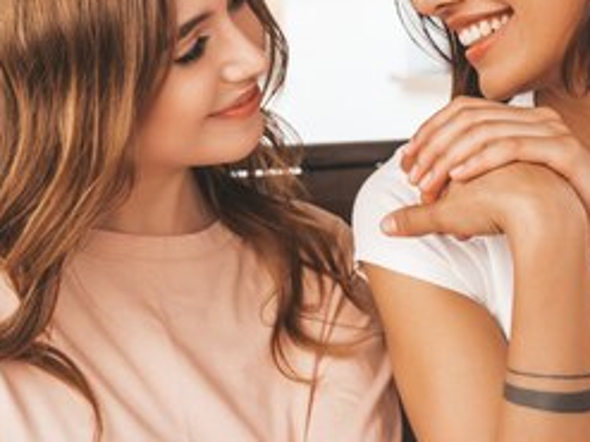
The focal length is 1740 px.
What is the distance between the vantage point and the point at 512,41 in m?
1.87

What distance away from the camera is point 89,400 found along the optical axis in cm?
167

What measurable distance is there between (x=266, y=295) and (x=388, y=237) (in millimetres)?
142

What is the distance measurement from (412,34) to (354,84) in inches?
360

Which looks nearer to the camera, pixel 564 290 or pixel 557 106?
pixel 564 290

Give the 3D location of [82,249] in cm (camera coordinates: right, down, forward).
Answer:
(-22, 3, 179)

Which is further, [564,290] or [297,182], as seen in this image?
[297,182]

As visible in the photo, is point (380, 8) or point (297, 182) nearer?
point (297, 182)

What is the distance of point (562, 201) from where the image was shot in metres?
1.66

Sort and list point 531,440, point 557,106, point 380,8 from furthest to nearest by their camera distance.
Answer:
point 380,8
point 557,106
point 531,440

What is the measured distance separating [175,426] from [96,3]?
16.5 inches

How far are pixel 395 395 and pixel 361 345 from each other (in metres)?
0.06

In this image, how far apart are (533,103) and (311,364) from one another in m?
0.45

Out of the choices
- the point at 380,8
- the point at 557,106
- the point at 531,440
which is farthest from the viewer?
the point at 380,8

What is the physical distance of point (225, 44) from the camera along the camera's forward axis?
5.67 ft

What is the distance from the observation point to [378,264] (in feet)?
5.95

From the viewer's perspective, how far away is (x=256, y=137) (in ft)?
5.67

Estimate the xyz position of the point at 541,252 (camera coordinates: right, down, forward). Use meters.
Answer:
(0.23, 0.03, 1.64)

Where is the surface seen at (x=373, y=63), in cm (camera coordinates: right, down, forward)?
(50, -100, 1108)

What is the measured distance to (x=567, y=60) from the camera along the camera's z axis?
193 centimetres

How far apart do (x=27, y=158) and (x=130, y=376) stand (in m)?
0.24

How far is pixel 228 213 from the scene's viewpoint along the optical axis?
75.4 inches

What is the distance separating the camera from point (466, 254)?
73.0 inches
